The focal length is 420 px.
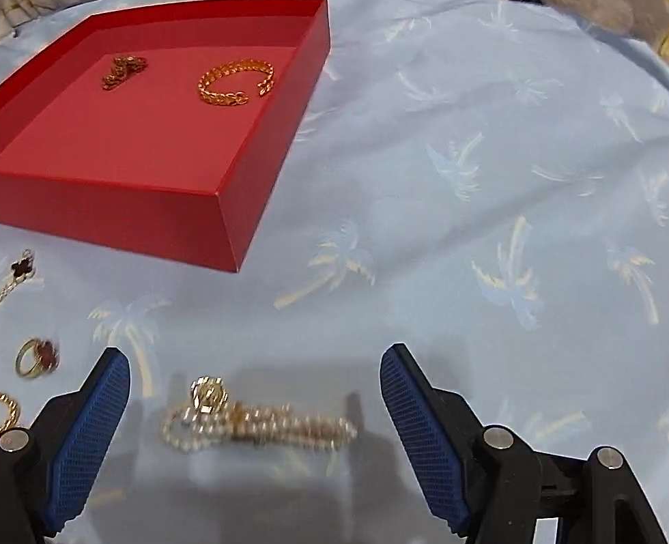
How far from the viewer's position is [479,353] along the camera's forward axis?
0.167 metres

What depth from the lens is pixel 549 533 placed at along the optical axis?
0.393 ft

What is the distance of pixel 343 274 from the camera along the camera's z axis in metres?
0.189

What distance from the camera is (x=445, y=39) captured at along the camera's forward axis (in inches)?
11.70

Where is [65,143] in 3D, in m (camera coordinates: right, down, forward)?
(-0.194, -0.094, 0.253)

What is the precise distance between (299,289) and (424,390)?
3.81 inches

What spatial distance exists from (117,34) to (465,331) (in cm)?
39.7

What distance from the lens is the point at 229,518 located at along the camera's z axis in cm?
12.4

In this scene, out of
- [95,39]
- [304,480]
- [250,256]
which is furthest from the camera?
[95,39]

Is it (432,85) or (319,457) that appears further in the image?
(432,85)

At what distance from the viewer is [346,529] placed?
0.409 feet

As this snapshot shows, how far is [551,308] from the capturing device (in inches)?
7.10

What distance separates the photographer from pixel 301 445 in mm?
143

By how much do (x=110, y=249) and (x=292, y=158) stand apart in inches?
4.53

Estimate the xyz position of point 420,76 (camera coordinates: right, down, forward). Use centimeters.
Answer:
(6.8, -14.2, 28.6)

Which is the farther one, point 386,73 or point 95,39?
point 95,39

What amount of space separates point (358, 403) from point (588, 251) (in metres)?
0.150

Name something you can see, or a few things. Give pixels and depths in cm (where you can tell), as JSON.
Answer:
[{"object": "box", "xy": [89, 198], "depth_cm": 16.4}, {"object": "pearl bracelet", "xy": [260, 424]}]
